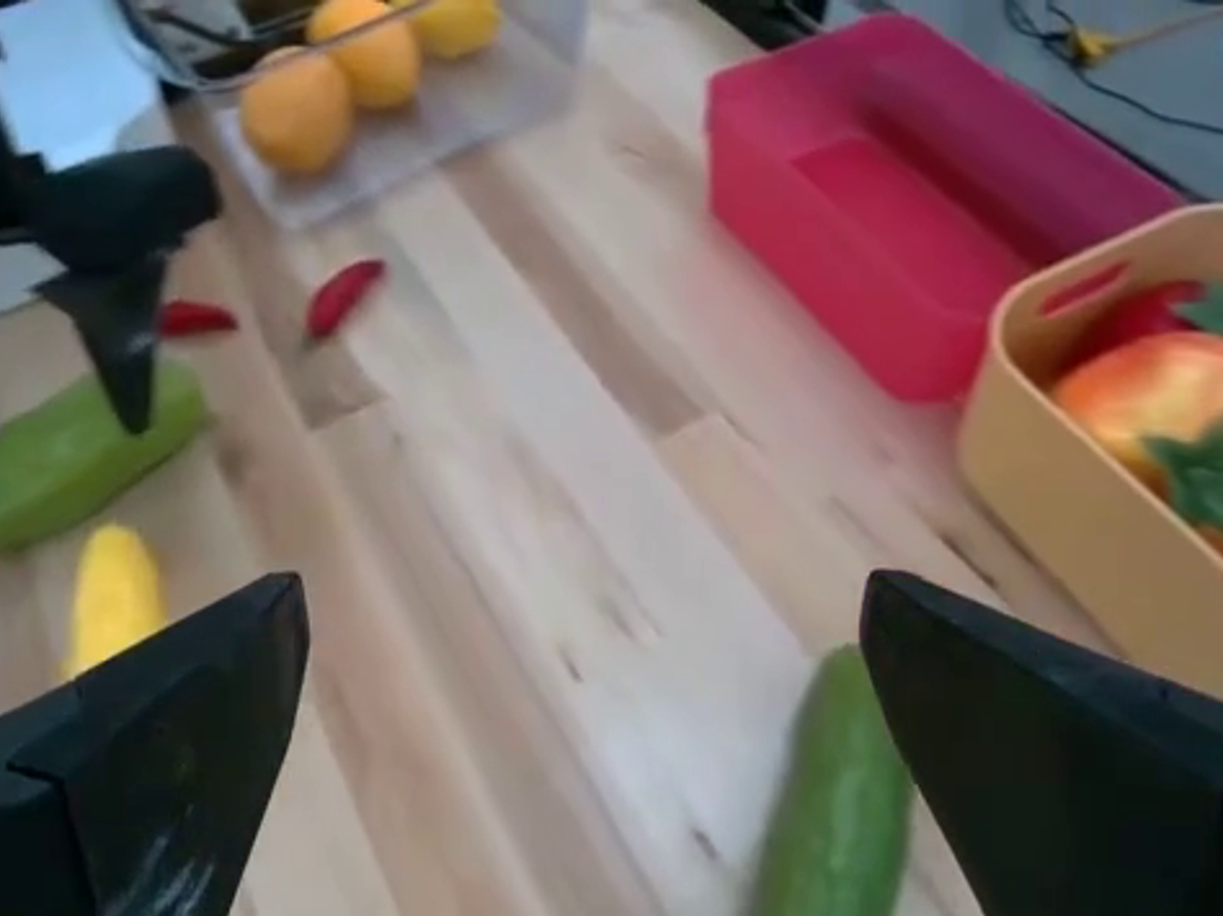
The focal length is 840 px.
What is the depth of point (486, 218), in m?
0.458
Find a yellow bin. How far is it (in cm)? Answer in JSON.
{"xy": [1188, 620], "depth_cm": 27.1}
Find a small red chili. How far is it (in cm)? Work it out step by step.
Position in the image: (339, 295)
Opposite edges: (304, 332), (377, 259)
Size in the image = √((377 − 304)² + (332 − 259)²) = 103 px
Actual size ≈ 5.5 cm
Distance = focal length × actual size ÷ size in the image = 840 × 5.5 ÷ 103 = 44.9 cm
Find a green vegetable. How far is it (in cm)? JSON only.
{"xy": [834, 860], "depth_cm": 24.5}
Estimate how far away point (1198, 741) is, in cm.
6.3
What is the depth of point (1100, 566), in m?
0.297
